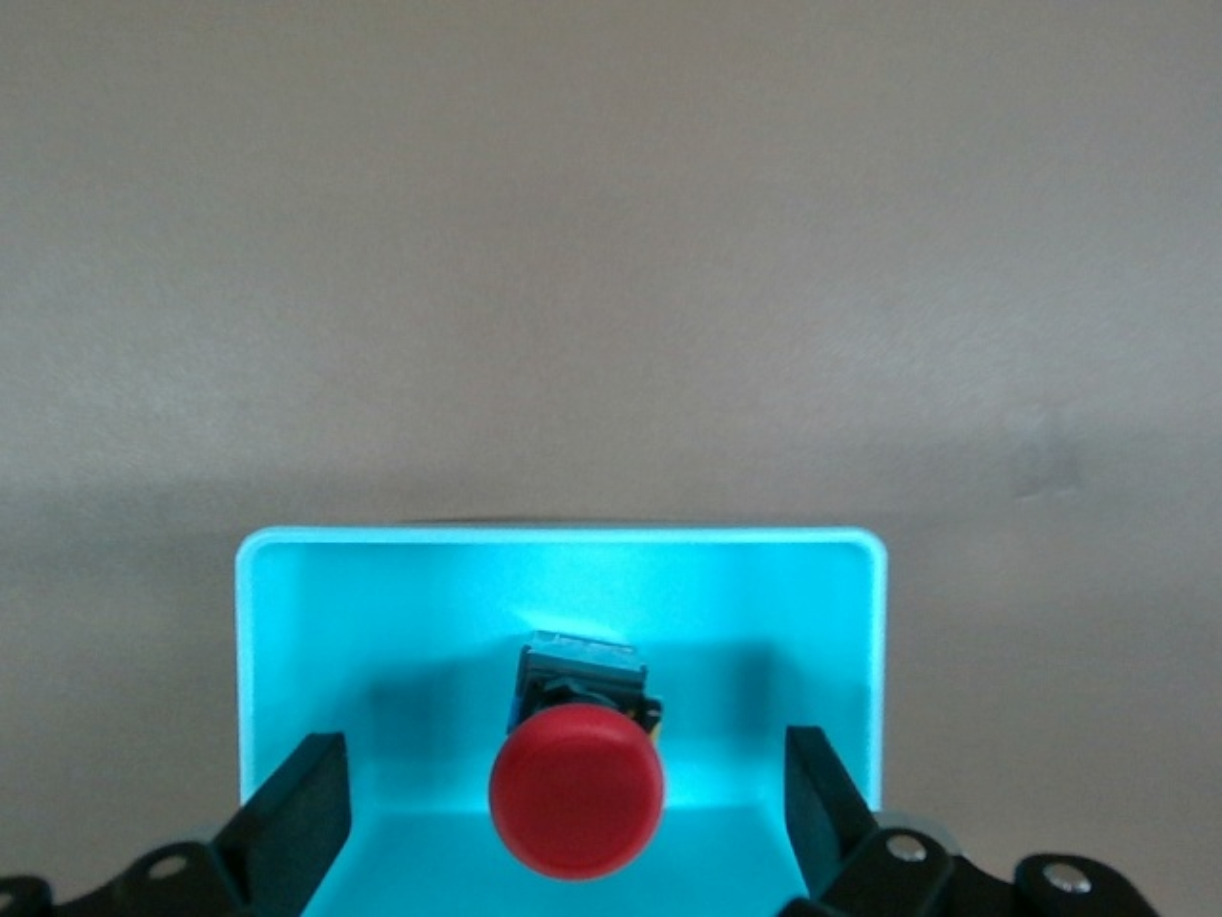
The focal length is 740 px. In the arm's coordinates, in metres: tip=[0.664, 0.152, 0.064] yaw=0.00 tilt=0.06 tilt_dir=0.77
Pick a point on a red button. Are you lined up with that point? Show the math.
Red button: pixel (575, 791)
Going straight down, the gripper lands at: (570, 746)
Offset right in the image ≈ 0.001 m
Offset up in the image ≈ -0.006 m
Image right, in the arm's axes = (cos(yaw), sin(yaw)) = (cos(0.00), sin(0.00)) = (1.000, 0.000)
Image up, in the arm's axes = (-sin(yaw), cos(yaw)) = (0.000, 1.000)
Move = offset right × image right + offset up × image up = 0.001 × (1.000, 0.000) + (-0.006) × (0.000, 1.000) = (0.001, -0.006) m
New position = tip + move = (0.664, 0.152) + (0.001, -0.006) = (0.665, 0.146) m
Length of the move = √(0.001² + (-0.006)²) = 0.006 m
Lined up (within 0.02 m)? 0.006 < 0.02, so yes
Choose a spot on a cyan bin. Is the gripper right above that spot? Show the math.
Cyan bin: pixel (289, 633)
Going straight down, the gripper lands at: (570, 746)
Offset right in the image ≈ -0.068 m
Offset up in the image ≈ 0.023 m
Image right, in the arm's axes = (cos(yaw), sin(yaw)) = (cos(0.00), sin(0.00)) = (1.000, 0.000)
Image up, in the arm's axes = (-sin(yaw), cos(yaw)) = (0.000, 1.000)
Move = offset right × image right + offset up × image up = -0.068 × (1.000, 0.000) + 0.023 × (0.000, 1.000) = (-0.068, 0.023) m
New position = tip + move = (0.664, 0.152) + (-0.068, 0.023) = (0.596, 0.175) m
Length of the move = √((-0.068)² + 0.023²) = 0.072 m
Lined up (within 0.02 m)? 0.072 ≥ 0.02, so no
